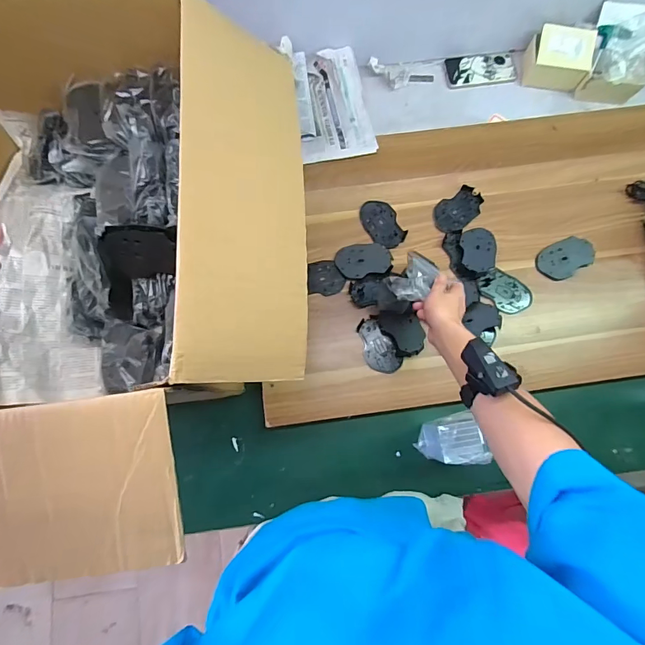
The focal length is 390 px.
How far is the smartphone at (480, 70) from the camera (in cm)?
96.2
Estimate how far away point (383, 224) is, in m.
0.841
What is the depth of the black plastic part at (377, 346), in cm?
77.4
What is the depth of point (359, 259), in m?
0.803
